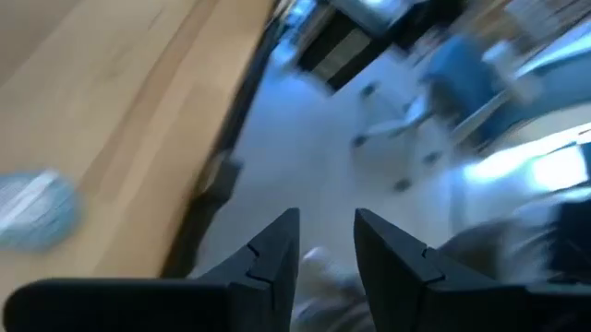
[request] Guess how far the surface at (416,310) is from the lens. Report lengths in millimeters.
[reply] I'd estimate 61 mm.
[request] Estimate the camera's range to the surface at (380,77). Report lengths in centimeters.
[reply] 186.7 cm or so.
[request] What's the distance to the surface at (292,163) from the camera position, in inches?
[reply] Estimated at 50.5 in.
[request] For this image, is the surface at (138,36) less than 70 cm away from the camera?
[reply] yes
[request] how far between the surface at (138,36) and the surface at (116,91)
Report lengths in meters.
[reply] It's about 0.082 m.
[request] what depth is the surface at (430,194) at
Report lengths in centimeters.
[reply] That's 172.0 cm.
